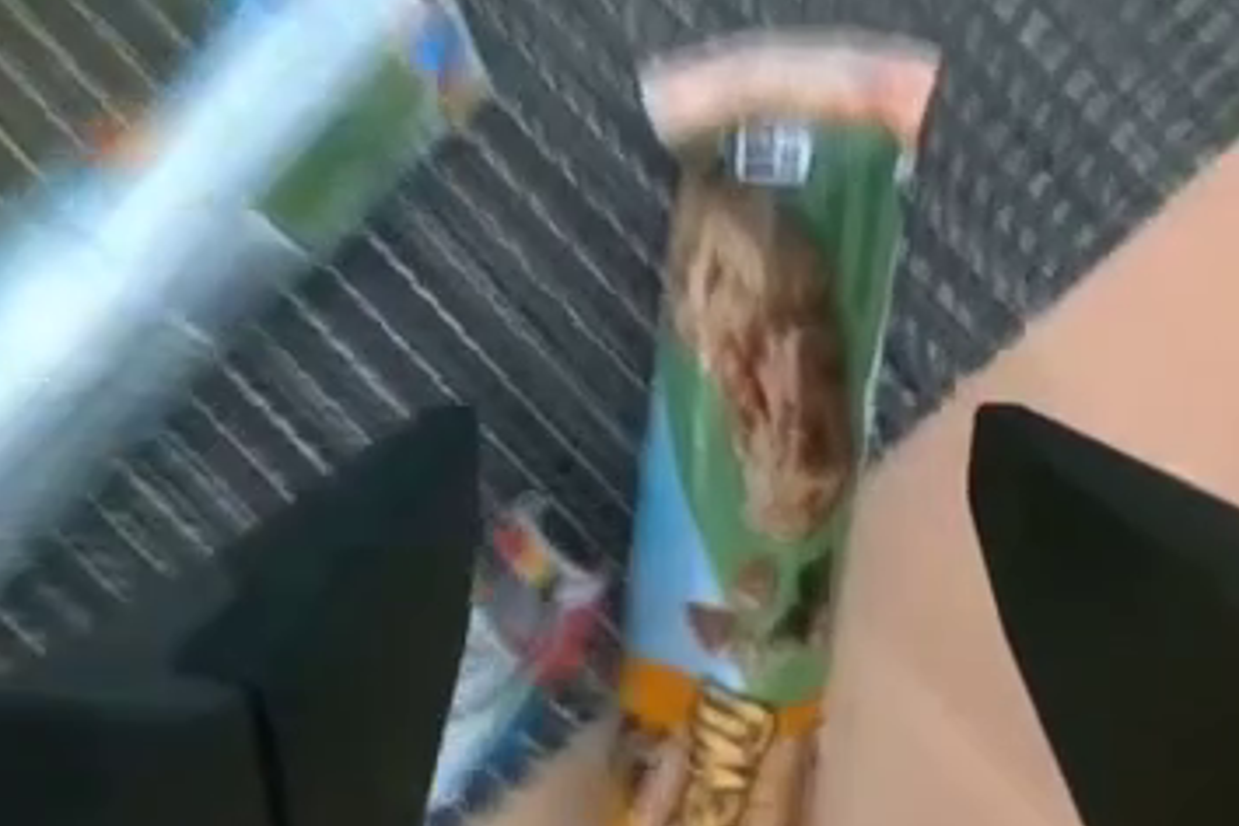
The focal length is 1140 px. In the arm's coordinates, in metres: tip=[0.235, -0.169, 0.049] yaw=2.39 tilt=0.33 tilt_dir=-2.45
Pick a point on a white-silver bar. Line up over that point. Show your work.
White-silver bar: at (85, 365)
Going straight down, the gripper lands at: (662, 397)
Error right in the picture ~ -0.080 m
Error up in the picture ~ 0.005 m
Picture right, in the arm's axes = (cos(yaw), sin(yaw)) = (cos(2.39), sin(2.39)) = (-0.731, 0.683)
Picture up, in the arm's axes = (-sin(yaw), cos(yaw)) = (-0.683, -0.731)
Move = error right * picture right + error up * picture up = -0.080 * (-0.731, 0.683) + 0.005 * (-0.683, -0.731) = (0.055, -0.058) m
Goal = tip + move = (0.235, -0.169) + (0.055, -0.058) = (0.290, -0.227) m
Distance to move = sqrt(0.055**2 + (-0.058)**2) = 0.080 m
Lined up already (within 0.02 m)? 0.080 >= 0.02, so no
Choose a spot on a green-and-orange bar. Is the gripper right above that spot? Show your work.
Green-and-orange bar: at (764, 439)
Going straight down, the gripper lands at: (662, 397)
Error right in the picture ~ 0.013 m
Error up in the picture ~ -0.005 m
Picture right, in the arm's axes = (cos(yaw), sin(yaw)) = (cos(2.39), sin(2.39)) = (-0.731, 0.683)
Picture up, in the arm's axes = (-sin(yaw), cos(yaw)) = (-0.683, -0.731)
Move = error right * picture right + error up * picture up = 0.013 * (-0.731, 0.683) + (-0.005) * (-0.683, -0.731) = (-0.006, 0.013) m
Goal = tip + move = (0.235, -0.169) + (-0.006, 0.013) = (0.229, -0.156) m
Distance to move = sqrt((-0.006)**2 + 0.013**2) = 0.014 m
Lined up (within 0.02 m)? 0.014 < 0.02, so yes
